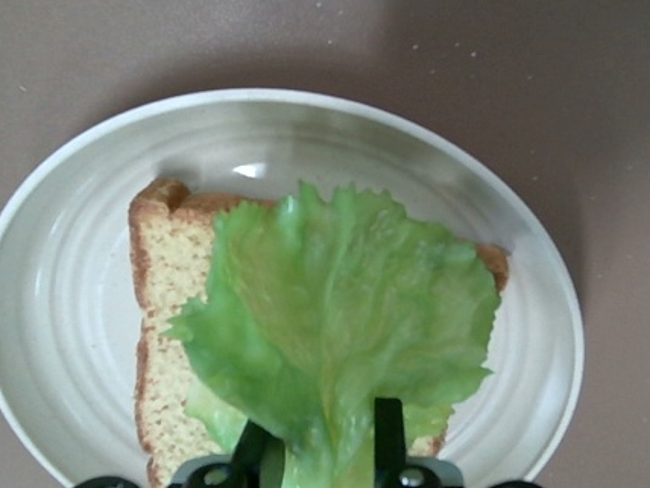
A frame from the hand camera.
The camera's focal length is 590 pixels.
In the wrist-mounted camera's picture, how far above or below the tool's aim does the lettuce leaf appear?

up 42mm

